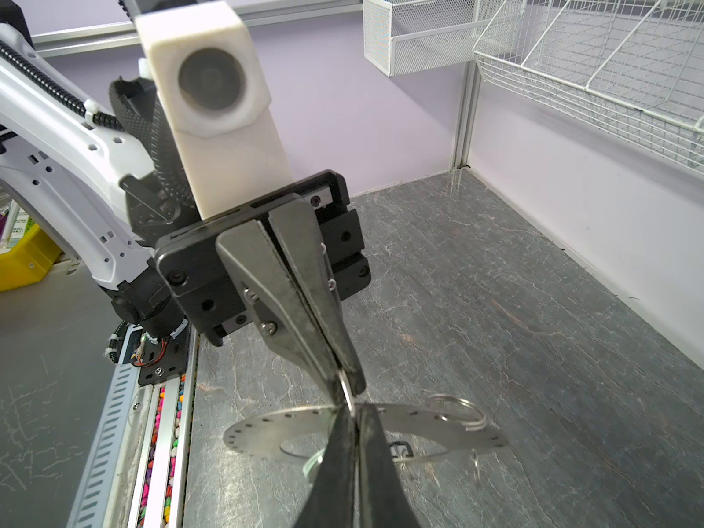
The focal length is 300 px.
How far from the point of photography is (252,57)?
0.102 metres

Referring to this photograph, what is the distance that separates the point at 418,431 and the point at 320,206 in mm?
113

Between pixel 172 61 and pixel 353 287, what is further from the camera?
pixel 353 287

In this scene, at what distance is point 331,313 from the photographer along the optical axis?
108 mm

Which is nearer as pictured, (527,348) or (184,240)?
(184,240)

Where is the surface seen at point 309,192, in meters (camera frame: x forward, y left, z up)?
(0.163, 0.023, 0.038)

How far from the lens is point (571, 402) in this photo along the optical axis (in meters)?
0.401

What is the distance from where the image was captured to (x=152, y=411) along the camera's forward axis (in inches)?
17.86

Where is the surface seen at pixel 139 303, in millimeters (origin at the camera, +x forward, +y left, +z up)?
(433, 307, -53)

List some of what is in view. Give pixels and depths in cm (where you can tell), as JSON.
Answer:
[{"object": "black tag", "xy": [397, 449]}, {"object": "keyring", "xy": [474, 426]}, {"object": "small wire ring", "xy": [346, 390]}, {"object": "pale tag", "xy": [316, 464], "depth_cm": 7.0}]

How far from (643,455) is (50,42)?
1.043 meters

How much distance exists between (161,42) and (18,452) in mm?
624

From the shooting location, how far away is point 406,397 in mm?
428

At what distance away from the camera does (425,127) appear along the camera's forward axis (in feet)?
2.589

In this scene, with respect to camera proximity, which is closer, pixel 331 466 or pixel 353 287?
pixel 331 466

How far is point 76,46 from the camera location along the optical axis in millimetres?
503

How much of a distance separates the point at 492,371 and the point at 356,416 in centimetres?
41.9

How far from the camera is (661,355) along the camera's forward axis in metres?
0.428
